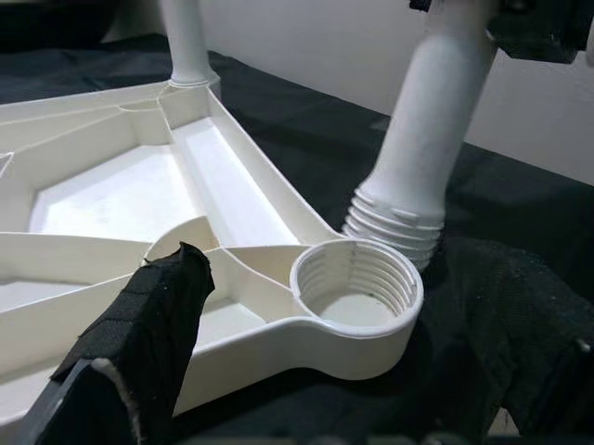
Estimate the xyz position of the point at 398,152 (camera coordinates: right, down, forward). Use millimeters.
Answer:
(56, -41, 212)

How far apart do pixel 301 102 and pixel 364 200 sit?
29.4cm

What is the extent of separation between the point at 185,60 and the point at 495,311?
434 millimetres

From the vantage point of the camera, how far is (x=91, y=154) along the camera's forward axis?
0.341 metres

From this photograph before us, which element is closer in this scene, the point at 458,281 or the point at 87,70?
the point at 458,281

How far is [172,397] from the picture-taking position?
0.259ft

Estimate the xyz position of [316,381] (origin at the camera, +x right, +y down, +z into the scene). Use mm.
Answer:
(7, 70, 167)

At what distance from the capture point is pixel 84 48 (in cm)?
75.6

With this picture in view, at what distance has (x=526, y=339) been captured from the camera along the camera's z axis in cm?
6.9

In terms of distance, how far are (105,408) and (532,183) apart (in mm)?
357

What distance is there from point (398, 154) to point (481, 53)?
0.063 meters

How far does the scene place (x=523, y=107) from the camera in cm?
37.8

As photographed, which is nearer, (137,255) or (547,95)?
(137,255)

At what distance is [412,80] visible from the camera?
20.0 centimetres

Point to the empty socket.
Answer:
[357, 292]

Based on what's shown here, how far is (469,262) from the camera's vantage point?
9.1 cm

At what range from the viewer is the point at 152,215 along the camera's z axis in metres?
0.279
